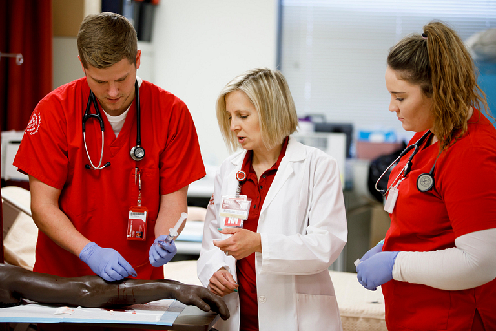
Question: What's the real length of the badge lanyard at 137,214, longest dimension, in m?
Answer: Around 0.2 meters long.

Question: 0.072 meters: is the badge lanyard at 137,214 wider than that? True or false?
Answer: False

